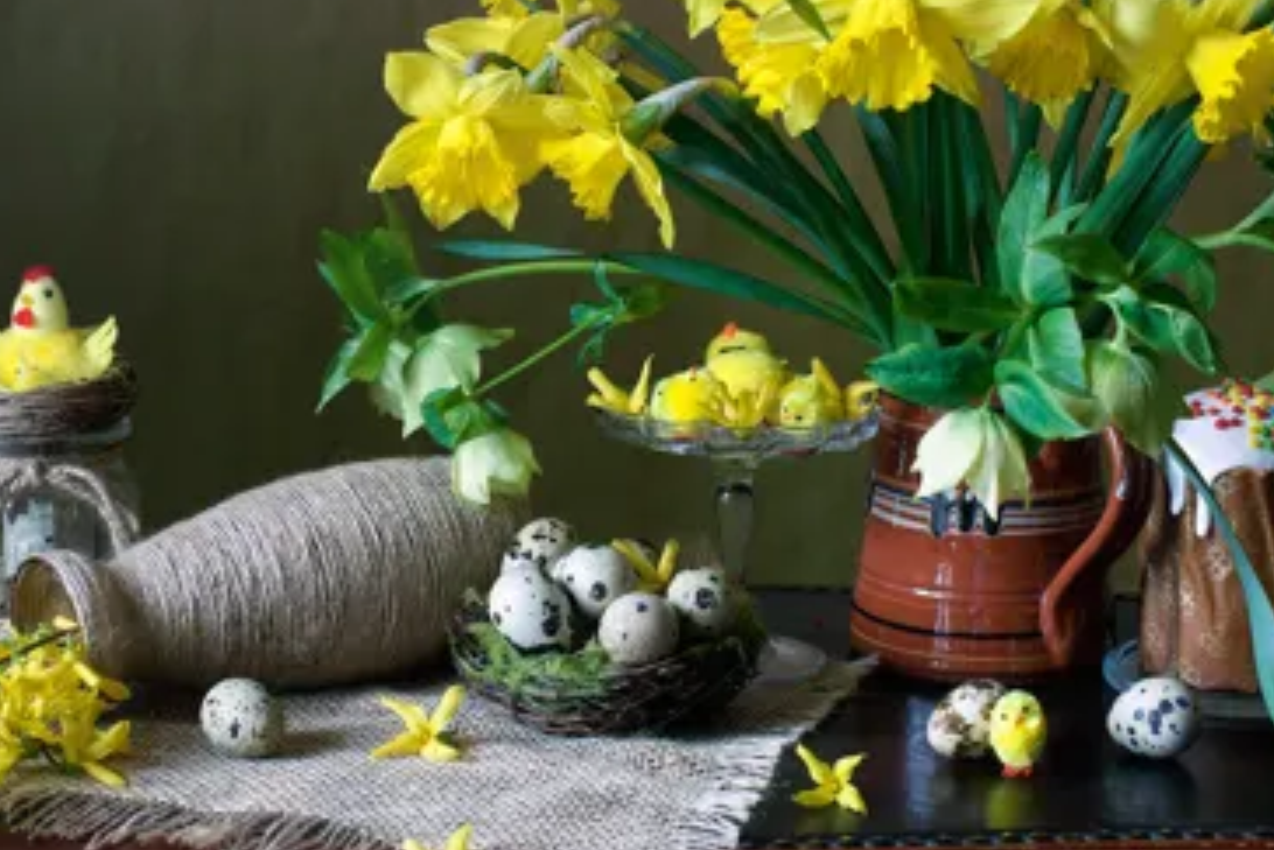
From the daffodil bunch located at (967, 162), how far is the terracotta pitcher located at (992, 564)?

0.15 m

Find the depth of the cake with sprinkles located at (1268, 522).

1.31 m

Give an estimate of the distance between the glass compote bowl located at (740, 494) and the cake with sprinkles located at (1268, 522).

0.21 m

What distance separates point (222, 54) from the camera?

1.62 m

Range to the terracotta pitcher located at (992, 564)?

1.34 m

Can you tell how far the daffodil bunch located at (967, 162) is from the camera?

1.30 m

